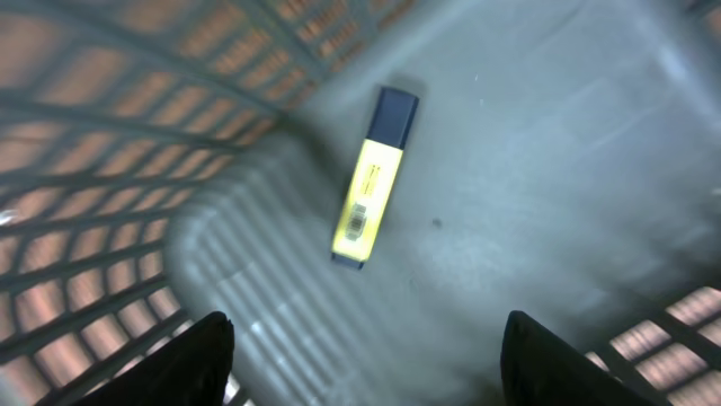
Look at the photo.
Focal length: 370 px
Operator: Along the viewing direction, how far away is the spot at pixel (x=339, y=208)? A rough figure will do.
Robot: The camera is 25 centimeters from the spot at pixel (x=339, y=208).
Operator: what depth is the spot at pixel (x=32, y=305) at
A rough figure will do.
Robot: 18 centimeters.
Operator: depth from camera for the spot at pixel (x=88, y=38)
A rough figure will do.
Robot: Approximately 10 centimeters.
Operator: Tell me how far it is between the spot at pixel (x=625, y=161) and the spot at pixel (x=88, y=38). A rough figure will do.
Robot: About 27 centimeters, straight-line.
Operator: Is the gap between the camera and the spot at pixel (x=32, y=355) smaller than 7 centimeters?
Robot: No.
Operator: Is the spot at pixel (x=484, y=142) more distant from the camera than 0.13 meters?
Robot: Yes.
